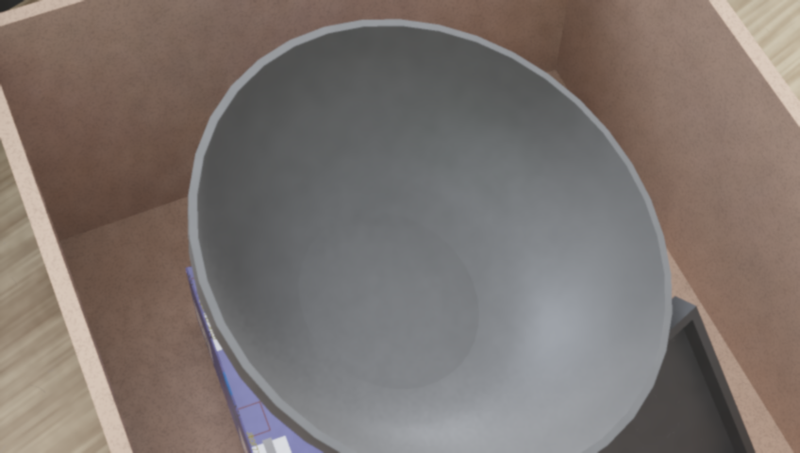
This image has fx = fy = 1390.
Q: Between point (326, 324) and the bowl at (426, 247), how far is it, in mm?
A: 59
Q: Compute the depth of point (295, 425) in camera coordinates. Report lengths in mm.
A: 459
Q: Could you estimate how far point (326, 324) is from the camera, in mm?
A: 540
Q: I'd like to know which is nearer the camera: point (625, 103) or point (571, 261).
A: point (571, 261)
